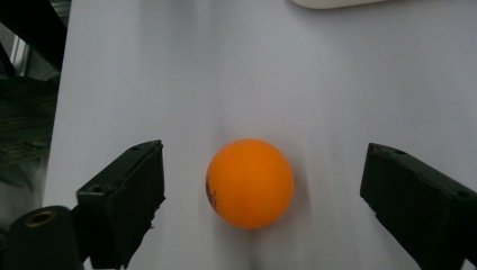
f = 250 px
### To grasp the ball, what opening width is needed? Use cm. Leave out the unit.
3.8

### what depth is the ball at
Use cm. Leave out the unit.
10.0

